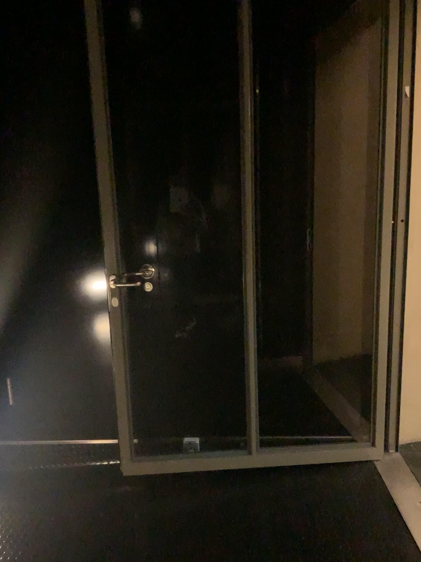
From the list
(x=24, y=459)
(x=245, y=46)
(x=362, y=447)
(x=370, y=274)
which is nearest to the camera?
(x=245, y=46)

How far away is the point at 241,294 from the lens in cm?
232

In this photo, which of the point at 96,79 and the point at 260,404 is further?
the point at 260,404

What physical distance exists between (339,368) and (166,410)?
99 cm

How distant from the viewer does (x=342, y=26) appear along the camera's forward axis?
227 centimetres

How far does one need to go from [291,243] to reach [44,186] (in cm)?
132

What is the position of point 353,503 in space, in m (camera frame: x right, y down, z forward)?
(0.66, 1.05, 2.16)

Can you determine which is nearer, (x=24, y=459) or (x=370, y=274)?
(x=370, y=274)

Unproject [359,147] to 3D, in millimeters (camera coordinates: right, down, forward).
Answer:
(728, -619, 2268)

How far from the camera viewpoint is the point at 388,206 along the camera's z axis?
2.25 m

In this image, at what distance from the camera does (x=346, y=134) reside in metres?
2.28

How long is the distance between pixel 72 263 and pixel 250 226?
970 millimetres

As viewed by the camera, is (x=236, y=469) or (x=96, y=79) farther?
(x=236, y=469)

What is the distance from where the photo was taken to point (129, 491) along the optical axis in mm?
2400

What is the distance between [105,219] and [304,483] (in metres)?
1.63

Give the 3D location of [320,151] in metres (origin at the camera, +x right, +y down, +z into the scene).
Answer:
(0.55, -0.61, 2.33)

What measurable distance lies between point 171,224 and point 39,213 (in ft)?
2.29

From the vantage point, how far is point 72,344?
259cm

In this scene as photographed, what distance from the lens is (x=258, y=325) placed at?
8.13 ft

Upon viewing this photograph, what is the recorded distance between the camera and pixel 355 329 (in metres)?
2.47

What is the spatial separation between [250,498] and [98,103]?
2.01 metres

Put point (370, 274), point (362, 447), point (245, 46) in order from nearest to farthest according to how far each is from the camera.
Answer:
1. point (245, 46)
2. point (370, 274)
3. point (362, 447)

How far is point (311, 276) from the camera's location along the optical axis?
2.45 m
